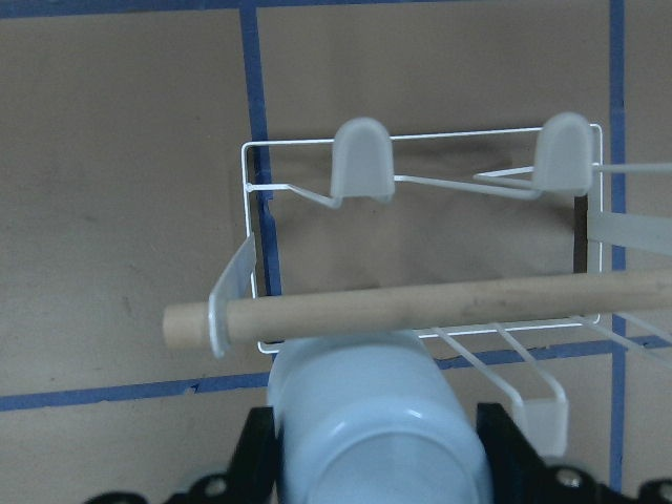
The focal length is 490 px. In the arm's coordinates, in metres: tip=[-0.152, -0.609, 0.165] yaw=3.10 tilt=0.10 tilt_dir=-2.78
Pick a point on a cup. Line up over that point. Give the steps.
Cup: at (368, 421)
Where the gripper would land: (374, 427)
Gap right in the image ≈ -0.006 m
Gap up in the image ≈ 0.013 m
Image right, in the arm's axes = (cos(yaw), sin(yaw)) = (cos(3.10), sin(3.10)) = (-0.999, 0.042)
Image up, in the arm's axes = (-sin(yaw), cos(yaw)) = (-0.042, -0.999)
Move = gap right × image right + gap up × image up = -0.006 × (-0.999, 0.042) + 0.013 × (-0.042, -0.999) = (0.005, -0.013) m
Target = tip + move = (-0.152, -0.609) + (0.005, -0.013) = (-0.147, -0.622) m
Distance to move = √(0.005² + (-0.013)²) = 0.014 m
Lined up before moving (within 0.02 m)? 0.014 < 0.02, so yes
